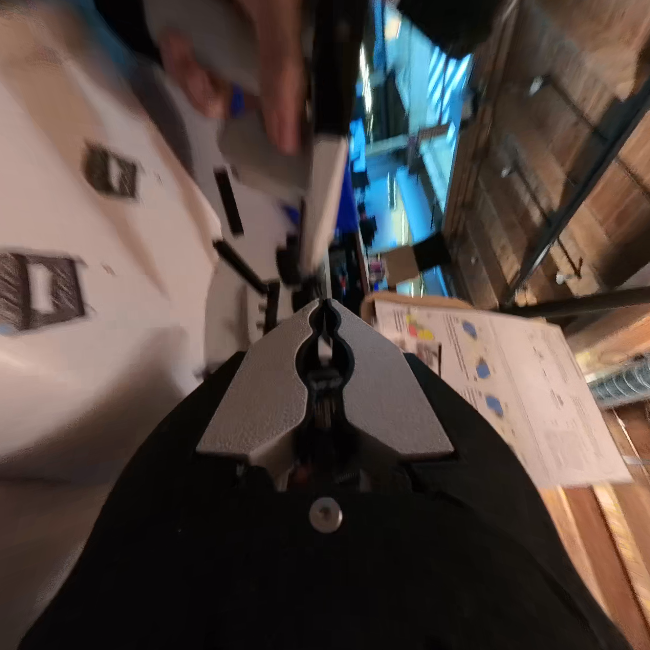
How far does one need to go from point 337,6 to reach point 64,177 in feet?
0.409

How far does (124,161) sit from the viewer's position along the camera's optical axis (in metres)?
0.140

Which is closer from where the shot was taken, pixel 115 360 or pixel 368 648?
pixel 368 648

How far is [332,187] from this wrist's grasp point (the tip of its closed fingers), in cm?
5.6

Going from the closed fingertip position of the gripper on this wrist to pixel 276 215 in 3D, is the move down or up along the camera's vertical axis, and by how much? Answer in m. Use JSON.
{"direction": "up", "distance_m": 0.136}

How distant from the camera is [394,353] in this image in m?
0.095

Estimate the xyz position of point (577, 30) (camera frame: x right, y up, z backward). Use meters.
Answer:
(2.565, 2.988, -2.771)

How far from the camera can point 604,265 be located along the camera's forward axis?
2998 mm

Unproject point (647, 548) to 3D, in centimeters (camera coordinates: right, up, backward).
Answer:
(345.3, -239.4, -292.0)

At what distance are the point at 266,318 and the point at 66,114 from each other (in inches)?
6.30

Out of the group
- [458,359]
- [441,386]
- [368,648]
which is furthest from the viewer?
[458,359]

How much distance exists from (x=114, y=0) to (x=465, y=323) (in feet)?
1.713

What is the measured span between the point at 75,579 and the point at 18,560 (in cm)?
6.6

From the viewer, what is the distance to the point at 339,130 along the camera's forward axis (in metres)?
0.118

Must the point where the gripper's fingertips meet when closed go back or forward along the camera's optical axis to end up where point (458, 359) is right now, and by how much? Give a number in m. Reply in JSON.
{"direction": "forward", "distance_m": 0.291}

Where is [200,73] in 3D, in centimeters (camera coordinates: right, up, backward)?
(-6.3, 12.8, -13.9)

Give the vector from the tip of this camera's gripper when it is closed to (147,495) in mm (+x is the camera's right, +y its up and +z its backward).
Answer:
(-36, -49, 97)

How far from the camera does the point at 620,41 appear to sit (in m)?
2.523

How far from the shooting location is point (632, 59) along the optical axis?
2.410m

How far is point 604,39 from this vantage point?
2602 millimetres

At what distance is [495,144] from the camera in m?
4.951

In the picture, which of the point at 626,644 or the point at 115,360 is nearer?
the point at 626,644

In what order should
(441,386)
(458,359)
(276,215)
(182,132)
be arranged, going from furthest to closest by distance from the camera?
1. (458,359)
2. (276,215)
3. (182,132)
4. (441,386)

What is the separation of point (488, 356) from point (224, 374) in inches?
19.26

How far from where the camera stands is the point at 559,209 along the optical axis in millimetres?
3431

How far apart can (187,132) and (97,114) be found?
8.2 cm
